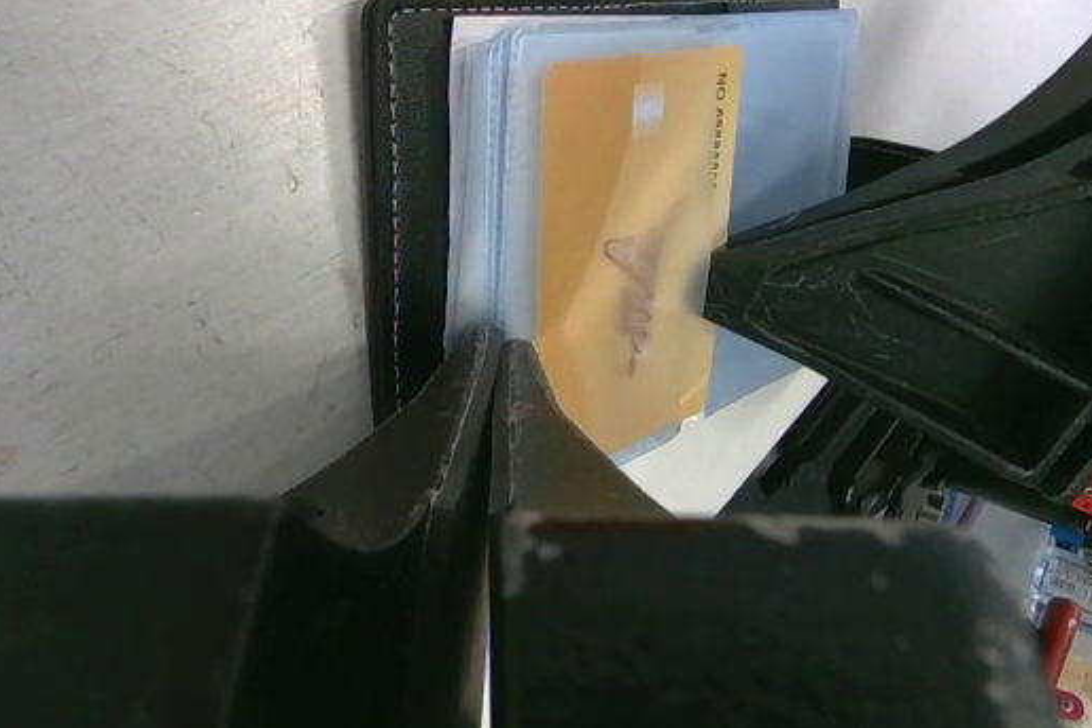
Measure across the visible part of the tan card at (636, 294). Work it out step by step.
Physical size ≈ 8.1 cm
Endpoints: (632, 443), (643, 57)
Apparent size = √((643 − 632)² + (443 − 57)²) = 386 px
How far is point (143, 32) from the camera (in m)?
0.103
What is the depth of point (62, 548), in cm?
3.3
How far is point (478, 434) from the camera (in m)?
0.098
